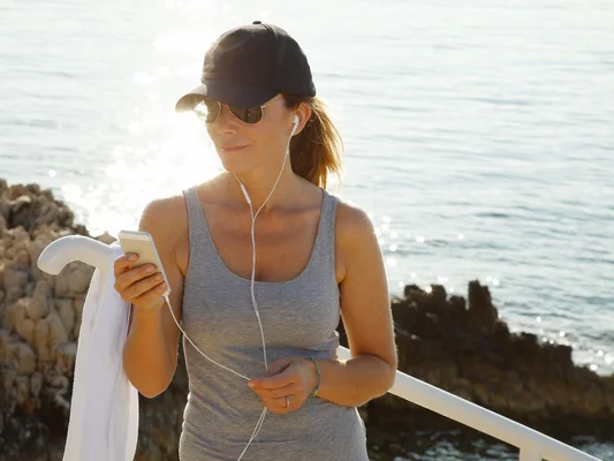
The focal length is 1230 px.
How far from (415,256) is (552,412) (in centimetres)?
768

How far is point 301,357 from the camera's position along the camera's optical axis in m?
2.80

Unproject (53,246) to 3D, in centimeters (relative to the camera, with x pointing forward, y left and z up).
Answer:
(234, 48, -3)

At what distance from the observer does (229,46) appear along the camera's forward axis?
109 inches

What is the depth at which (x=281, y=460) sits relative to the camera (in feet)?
9.31

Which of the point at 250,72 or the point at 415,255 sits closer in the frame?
the point at 250,72

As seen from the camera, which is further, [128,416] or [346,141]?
[346,141]

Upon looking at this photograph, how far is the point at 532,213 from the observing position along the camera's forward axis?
2255 cm

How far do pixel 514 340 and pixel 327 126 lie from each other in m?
9.87

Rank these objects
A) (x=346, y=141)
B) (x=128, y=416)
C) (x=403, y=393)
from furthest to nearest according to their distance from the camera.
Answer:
1. (x=346, y=141)
2. (x=403, y=393)
3. (x=128, y=416)

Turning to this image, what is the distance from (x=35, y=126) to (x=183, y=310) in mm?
24062

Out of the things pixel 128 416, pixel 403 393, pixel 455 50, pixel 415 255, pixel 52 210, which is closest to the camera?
pixel 128 416

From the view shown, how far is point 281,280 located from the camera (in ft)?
9.55

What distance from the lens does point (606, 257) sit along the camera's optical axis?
20.8 meters

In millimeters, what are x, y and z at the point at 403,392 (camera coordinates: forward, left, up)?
(3078, -242, -405)

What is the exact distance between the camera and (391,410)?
11.9 meters

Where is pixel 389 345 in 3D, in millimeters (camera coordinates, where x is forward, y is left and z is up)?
(3041, -205, -283)

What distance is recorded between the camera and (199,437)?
2.86m

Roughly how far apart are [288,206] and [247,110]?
13.5 inches

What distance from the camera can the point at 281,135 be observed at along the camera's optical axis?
2.93m

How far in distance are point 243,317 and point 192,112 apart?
48 centimetres

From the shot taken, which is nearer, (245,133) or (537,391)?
(245,133)

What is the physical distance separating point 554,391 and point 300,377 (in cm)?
1033
